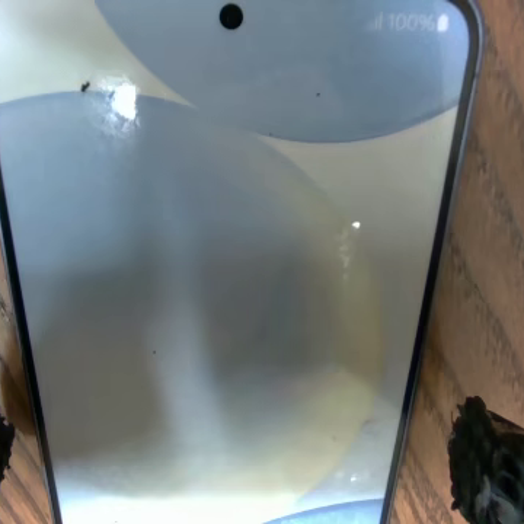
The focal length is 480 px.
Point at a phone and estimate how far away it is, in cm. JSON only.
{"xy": [226, 137], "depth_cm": 7.5}
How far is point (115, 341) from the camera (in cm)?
8.8
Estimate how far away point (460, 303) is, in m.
0.099
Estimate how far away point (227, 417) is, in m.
0.095
